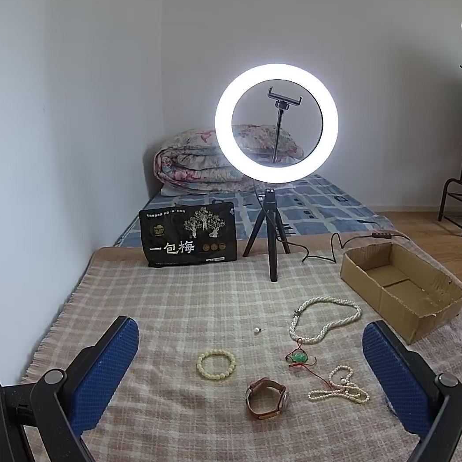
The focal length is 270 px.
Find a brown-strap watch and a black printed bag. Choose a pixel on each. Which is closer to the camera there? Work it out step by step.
Brown-strap watch: pixel (265, 383), depth ~ 33.9 cm
Black printed bag: pixel (177, 234), depth ~ 63.9 cm
Compare the depths: 33.9 < 63.9
Answer: brown-strap watch
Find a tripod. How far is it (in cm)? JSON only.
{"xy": [269, 210], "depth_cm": 61.0}
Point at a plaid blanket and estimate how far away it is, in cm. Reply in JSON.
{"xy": [177, 439], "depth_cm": 26.6}
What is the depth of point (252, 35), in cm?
136.0
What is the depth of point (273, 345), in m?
0.42
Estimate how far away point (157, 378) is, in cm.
35.3
